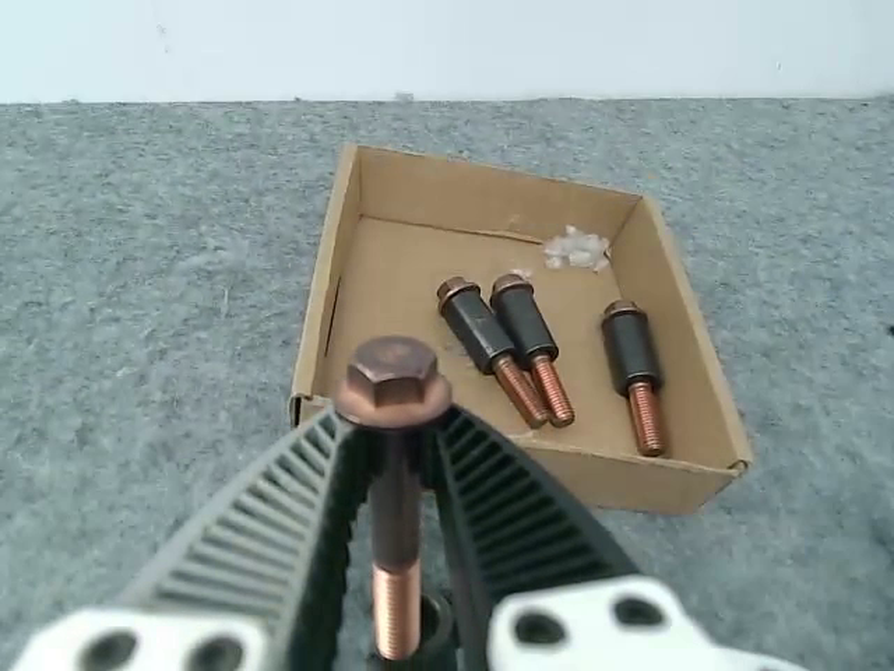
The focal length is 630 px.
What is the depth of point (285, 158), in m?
0.351
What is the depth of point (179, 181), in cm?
32.0
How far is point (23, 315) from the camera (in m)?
0.247
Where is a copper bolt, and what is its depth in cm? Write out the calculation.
Location: (510, 376)
Endpoints: (498, 358), (541, 424)
Size in pixels = √((541 - 498)² + (424 - 358)²) = 79 px
True size ≈ 3.2 cm
Distance from the camera = focal length · true size / size in pixels = 630 · 3.2 / 79 = 25.5 cm
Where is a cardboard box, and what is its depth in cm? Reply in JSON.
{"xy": [414, 220], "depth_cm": 32.4}
